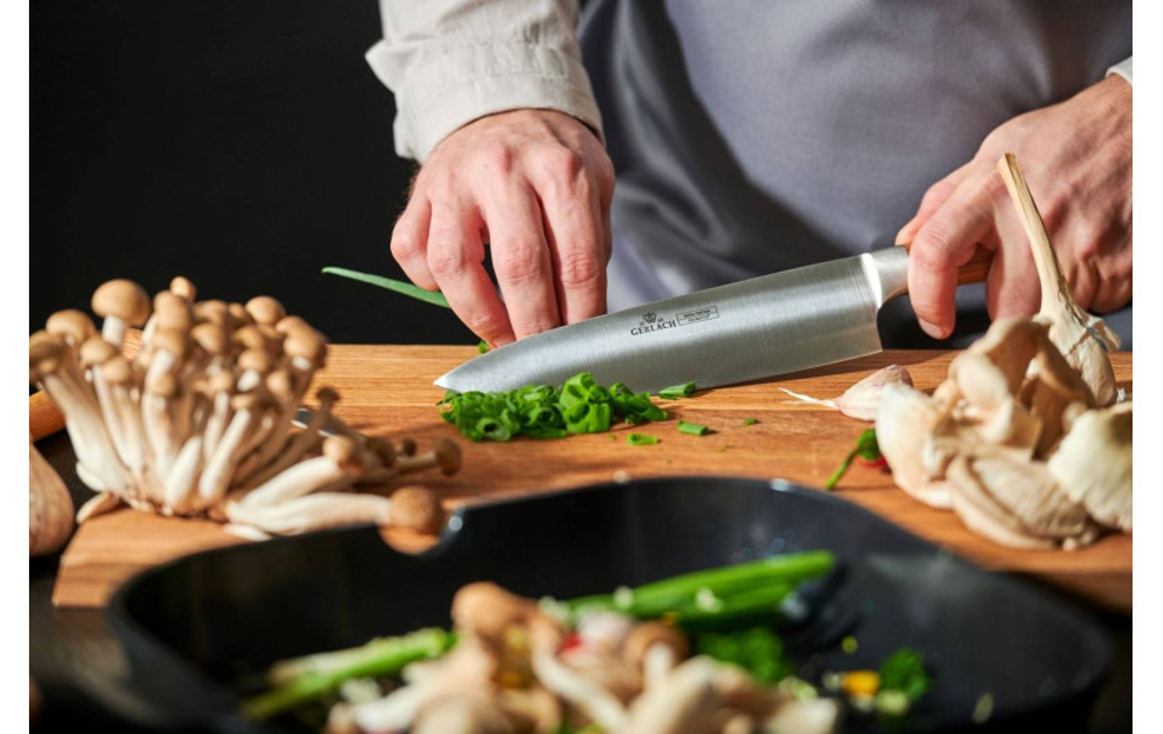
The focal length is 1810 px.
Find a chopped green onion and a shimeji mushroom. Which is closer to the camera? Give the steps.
Chopped green onion: pixel (546, 409), depth ≈ 71.9 cm
Shimeji mushroom: pixel (216, 418), depth ≈ 61.0 cm
Comparison: 61.0 < 71.9
Closer to the camera: shimeji mushroom
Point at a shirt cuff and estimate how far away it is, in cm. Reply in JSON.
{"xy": [481, 89], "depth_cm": 90.8}
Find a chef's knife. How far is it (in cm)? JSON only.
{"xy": [715, 330], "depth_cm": 78.2}
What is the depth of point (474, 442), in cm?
70.8
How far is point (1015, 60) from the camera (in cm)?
91.4
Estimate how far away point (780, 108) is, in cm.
95.7
